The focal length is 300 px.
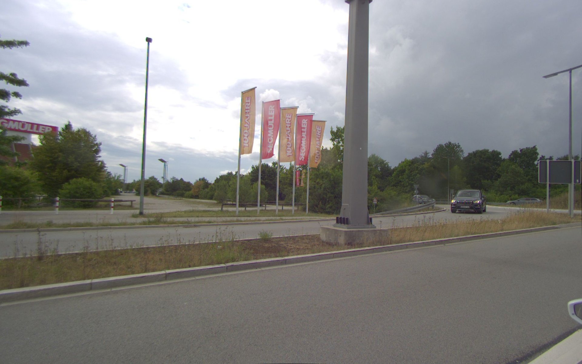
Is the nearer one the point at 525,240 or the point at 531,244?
the point at 531,244

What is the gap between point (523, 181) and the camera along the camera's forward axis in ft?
190

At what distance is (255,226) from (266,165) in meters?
63.7

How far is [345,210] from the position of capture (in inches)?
301

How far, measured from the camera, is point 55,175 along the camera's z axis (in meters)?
31.2

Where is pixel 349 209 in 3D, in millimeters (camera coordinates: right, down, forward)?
(1458, 638, 7764)

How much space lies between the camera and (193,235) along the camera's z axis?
8438 mm

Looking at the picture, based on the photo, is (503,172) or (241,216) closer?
(241,216)

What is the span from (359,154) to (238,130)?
13.4 metres

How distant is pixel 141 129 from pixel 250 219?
6.89 meters

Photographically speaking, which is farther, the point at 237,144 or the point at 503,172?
the point at 503,172

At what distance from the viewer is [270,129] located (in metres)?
21.0

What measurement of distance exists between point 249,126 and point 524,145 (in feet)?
272

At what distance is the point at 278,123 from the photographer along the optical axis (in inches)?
911

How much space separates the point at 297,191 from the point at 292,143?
37.3 metres

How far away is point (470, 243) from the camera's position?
7.55 metres

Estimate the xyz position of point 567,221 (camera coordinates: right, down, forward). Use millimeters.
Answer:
(11144, 1473, 12135)

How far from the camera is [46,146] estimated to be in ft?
108

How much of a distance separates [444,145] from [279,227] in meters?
79.1

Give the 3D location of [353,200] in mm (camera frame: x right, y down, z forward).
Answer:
(1560, 417, 7725)

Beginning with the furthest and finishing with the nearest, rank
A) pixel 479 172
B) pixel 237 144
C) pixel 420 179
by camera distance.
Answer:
pixel 479 172 → pixel 420 179 → pixel 237 144

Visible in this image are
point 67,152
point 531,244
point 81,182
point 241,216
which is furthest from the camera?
point 67,152

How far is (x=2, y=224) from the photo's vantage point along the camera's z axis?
8.85m
